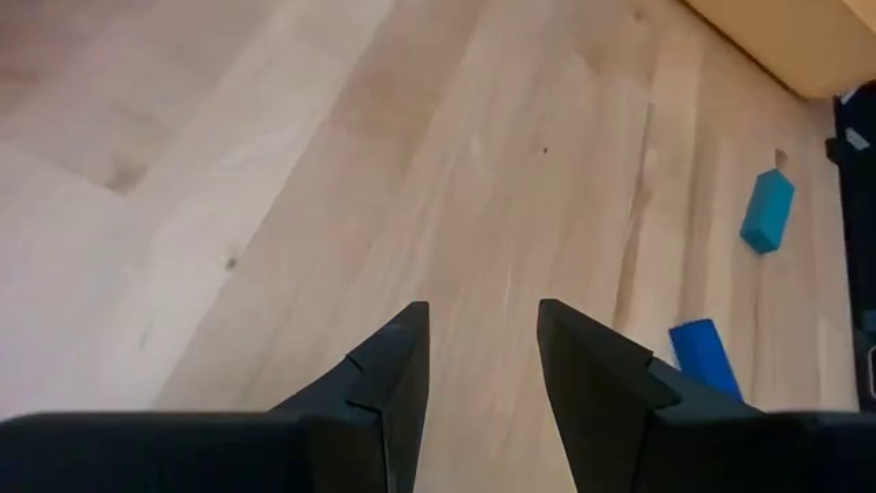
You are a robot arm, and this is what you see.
> To drag the blue block near (761, 233) across to the yellow block near (808, 39), does it go up or down in the image?
up
> On which side of the blue block near (761, 233) does the gripper appear in the picture, right or left?
left
> In this wrist photo, which way must the yellow block near (808, 39) be shifted sideways to sit at the horizontal centre?
left
> Is a 28 cm forward movement of the gripper going to undershoot the blue block near (761, 233) with the fingertips?
No.
